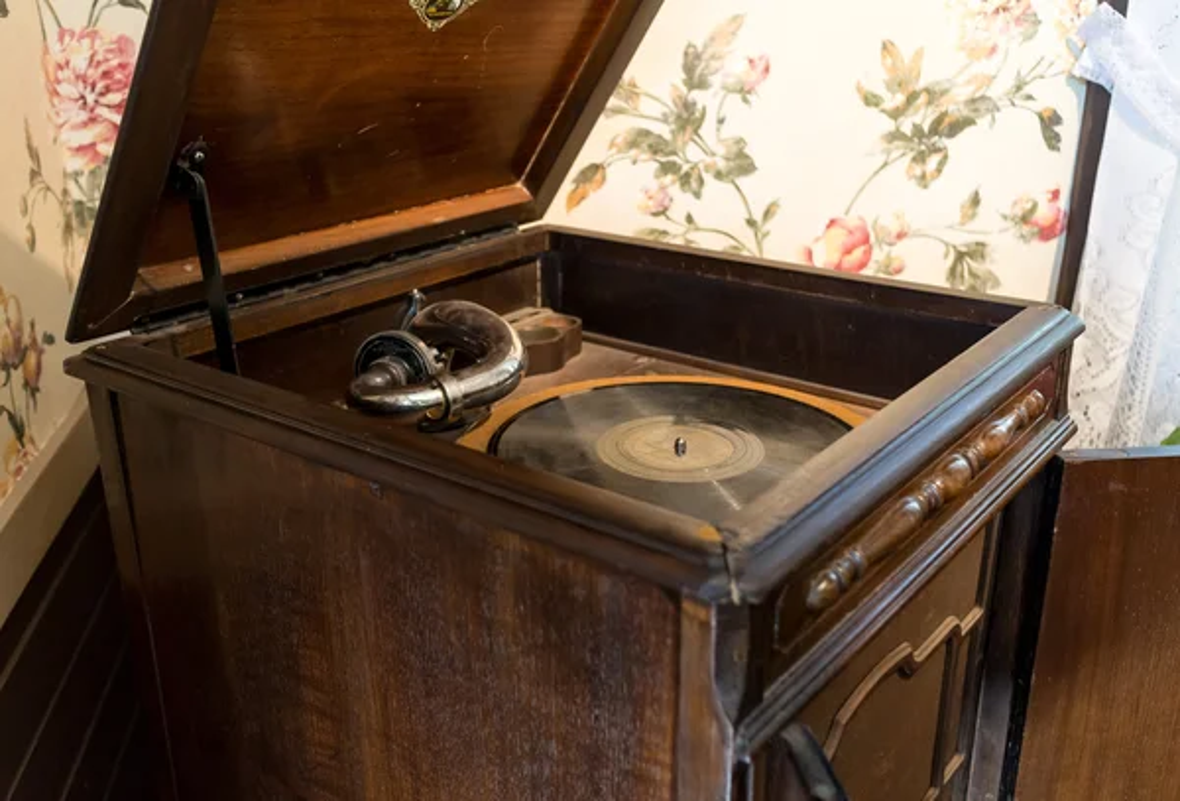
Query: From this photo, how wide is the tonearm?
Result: 0.13 m
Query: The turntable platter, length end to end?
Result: 0.27 m
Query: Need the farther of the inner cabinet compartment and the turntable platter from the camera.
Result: the inner cabinet compartment
